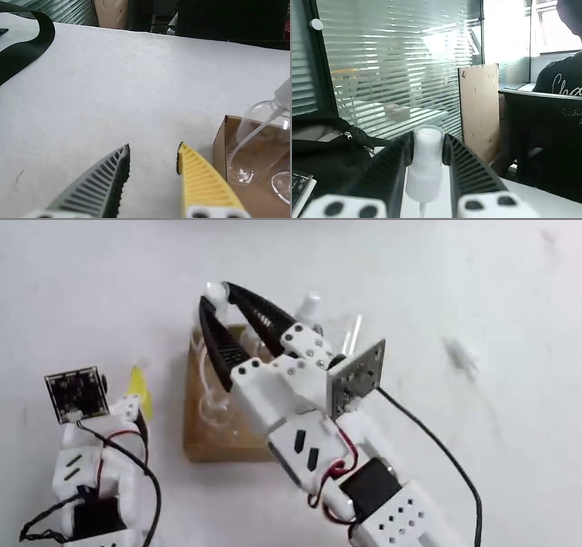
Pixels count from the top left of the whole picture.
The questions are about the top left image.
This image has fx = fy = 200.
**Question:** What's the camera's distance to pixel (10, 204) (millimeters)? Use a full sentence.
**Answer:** Relative to the camera, pixel (10, 204) sits at a depth of 215 mm.

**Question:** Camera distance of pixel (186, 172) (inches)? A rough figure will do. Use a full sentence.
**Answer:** The z-distance from the camera to pixel (186, 172) is 4 in.

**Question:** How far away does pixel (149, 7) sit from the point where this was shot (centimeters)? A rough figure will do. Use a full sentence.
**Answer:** From where the picture was taken, pixel (149, 7) is about 163 cm away.

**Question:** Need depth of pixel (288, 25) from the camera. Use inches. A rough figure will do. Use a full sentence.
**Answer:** Pixel (288, 25) sits 20 in from the camera.

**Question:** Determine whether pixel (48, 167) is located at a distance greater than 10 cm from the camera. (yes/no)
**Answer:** yes

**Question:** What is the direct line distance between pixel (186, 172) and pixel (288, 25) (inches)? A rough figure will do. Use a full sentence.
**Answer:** In the real scene, pixel (186, 172) and pixel (288, 25) are separated by 23 in, point to point.

